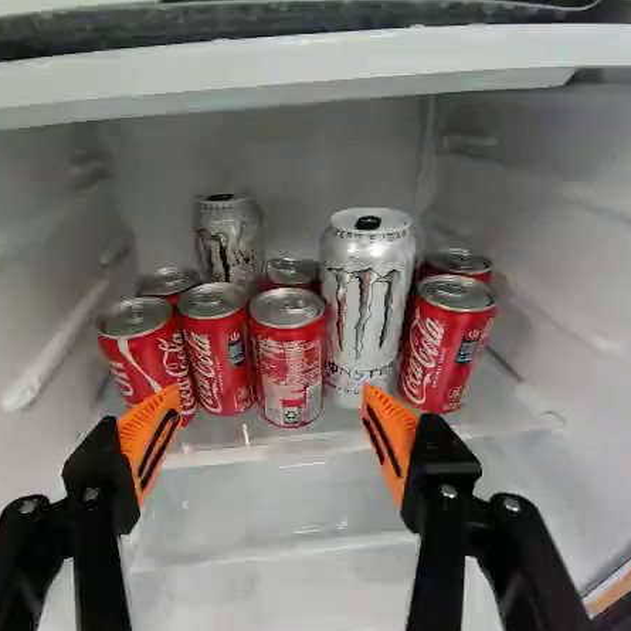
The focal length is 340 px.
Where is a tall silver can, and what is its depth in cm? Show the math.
Position in the image: (363, 305)
Edge pixels: (328, 307), (404, 307)
Apparent span = 404 - 328 = 76 px
Actual span: about 5.4 cm
Distance from the camera = focal length * actual span / apparent span = 340 * 5.4 / 76 = 24.2 cm
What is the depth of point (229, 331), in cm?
24.5
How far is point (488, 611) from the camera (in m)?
0.376
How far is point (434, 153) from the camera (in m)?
0.414
